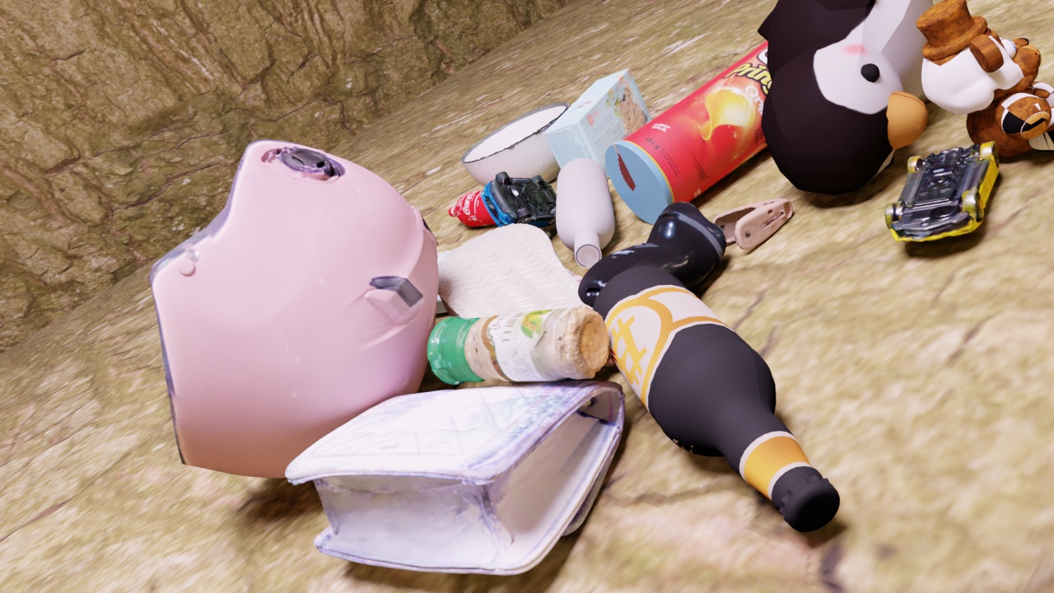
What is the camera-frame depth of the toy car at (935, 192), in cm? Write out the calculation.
Opposite edges: (887, 205), (987, 205)
Actual size parallel to the image plane ≈ 5.9 cm
Apparent size = 987 − 887 = 100 px
Focal length ≈ 760 px
Distance from the camera = focal length × actual size ÷ apparent size = 760 × 5.9 ÷ 100 = 44.8 cm
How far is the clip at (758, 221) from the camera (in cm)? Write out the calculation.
Opposite edges: (725, 241), (790, 202)
Actual size parallel to the image plane ≈ 5.4 cm
Apparent size = √((790 − 725)² + (241 − 202)²) = 76 px
Distance from the camera = focal length × actual size ÷ apparent size = 760 × 5.4 ÷ 76 = 54.0 cm
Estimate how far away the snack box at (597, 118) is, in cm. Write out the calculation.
Opposite edges: (637, 84), (558, 165)
Actual size parallel to the image plane ≈ 13.2 cm
Apparent size = √((637 − 558)² + (165 − 84)²) = 113 px
Distance from the camera = focal length × actual size ÷ apparent size = 760 × 13.2 ÷ 113 = 88.8 cm
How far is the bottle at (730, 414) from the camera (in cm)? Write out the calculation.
Opposite edges: (601, 289), (837, 508)
Actual size parallel to the image plane ≈ 15.7 cm
Apparent size = √((837 − 601)² + (508 − 289)²) = 322 px
Distance from the camera = focal length × actual size ÷ apparent size = 760 × 15.7 ÷ 322 = 37.1 cm
